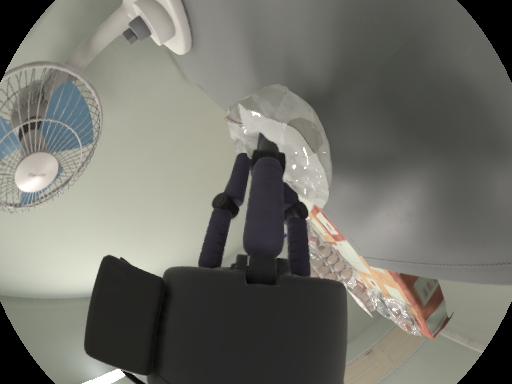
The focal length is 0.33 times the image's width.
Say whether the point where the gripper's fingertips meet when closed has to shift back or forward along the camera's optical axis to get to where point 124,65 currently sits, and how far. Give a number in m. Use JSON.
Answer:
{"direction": "forward", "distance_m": 0.087}

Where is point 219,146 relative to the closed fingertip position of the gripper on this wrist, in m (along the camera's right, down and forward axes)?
(-0.160, -0.165, 0.544)

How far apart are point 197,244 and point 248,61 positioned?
156.0 cm

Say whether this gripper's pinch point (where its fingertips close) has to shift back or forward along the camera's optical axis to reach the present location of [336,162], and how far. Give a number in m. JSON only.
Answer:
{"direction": "back", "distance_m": 0.026}

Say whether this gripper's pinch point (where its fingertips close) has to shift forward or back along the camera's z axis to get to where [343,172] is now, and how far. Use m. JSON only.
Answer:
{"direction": "back", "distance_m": 0.027}

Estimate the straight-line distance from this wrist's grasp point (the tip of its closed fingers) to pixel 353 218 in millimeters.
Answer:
93

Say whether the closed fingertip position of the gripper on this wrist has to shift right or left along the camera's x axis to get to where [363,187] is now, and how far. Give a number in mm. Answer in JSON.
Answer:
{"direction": "right", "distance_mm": 60}

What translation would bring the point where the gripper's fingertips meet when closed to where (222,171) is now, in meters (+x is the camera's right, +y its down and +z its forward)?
(-0.176, -0.078, 0.701)

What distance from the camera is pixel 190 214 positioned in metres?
0.948

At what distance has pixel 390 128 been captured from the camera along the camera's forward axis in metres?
0.047

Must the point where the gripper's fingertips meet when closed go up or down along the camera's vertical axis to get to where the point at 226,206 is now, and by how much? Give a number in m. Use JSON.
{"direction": "down", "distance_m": 0.034}

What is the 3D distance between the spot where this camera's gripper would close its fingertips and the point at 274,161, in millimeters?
58

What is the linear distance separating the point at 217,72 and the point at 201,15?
0.082 m

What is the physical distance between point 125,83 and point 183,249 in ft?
4.416

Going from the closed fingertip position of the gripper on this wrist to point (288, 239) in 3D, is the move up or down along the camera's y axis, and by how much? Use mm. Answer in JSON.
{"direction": "down", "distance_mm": 55}

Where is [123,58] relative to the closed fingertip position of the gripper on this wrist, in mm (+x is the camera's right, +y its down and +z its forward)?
(-300, -271, 72)

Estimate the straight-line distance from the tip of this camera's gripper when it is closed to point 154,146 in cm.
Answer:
48.6

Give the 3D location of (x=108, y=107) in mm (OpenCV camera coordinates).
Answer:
(-364, -209, 261)

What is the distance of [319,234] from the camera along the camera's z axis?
72.4 cm

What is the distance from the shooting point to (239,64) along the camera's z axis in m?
0.109
